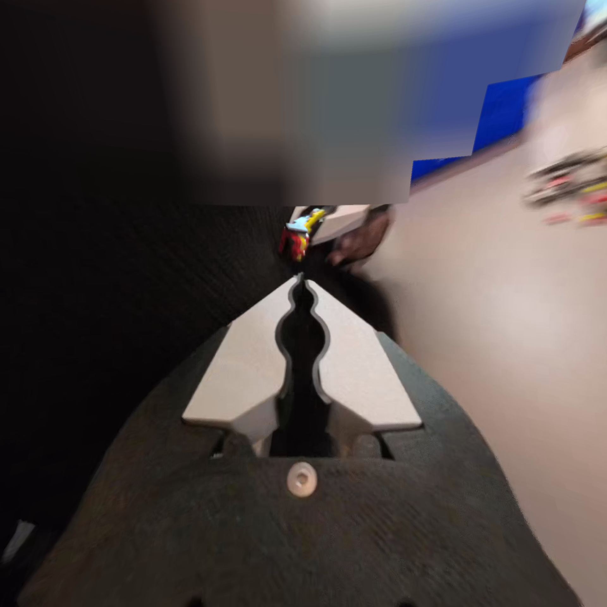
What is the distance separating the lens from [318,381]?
0.246 ft

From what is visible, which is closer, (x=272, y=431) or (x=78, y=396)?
(x=272, y=431)

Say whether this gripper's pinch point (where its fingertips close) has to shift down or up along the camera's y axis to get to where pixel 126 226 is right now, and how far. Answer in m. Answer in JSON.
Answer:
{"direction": "up", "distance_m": 0.028}

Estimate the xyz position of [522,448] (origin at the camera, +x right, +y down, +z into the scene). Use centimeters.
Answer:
(13.3, 8.8, 15.4)

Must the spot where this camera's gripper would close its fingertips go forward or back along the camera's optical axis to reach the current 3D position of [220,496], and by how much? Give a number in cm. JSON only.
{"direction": "back", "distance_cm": 10.5}

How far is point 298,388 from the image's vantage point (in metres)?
0.220

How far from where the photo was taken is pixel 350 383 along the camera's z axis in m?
0.074

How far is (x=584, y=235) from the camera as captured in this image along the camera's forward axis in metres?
0.239

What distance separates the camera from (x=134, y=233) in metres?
0.141

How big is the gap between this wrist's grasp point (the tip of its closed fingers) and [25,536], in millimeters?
234

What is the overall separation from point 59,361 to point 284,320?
12.3 centimetres

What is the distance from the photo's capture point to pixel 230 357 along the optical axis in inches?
3.24

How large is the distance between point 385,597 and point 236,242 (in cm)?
18.5

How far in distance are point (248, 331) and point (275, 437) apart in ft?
0.433

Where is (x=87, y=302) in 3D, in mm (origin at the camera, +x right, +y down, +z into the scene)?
(-113, -1, 133)

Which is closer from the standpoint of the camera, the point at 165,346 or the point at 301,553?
the point at 301,553

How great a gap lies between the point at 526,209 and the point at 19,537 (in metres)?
0.538

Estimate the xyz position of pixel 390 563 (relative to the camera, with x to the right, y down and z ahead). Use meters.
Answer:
(0.014, 0.041, 0.040)

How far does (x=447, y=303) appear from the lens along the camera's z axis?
268 mm

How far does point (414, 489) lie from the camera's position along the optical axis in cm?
4.9

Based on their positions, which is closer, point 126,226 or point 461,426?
point 461,426

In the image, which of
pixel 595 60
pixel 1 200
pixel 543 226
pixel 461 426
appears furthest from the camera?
pixel 595 60

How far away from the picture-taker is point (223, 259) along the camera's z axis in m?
0.179

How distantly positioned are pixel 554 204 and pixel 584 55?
651 millimetres

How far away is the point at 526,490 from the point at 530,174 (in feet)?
1.291

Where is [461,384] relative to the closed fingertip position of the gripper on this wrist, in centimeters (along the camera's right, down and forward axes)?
(12.4, 7.8, 4.7)

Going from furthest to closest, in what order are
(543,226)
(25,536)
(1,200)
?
(543,226) > (25,536) > (1,200)
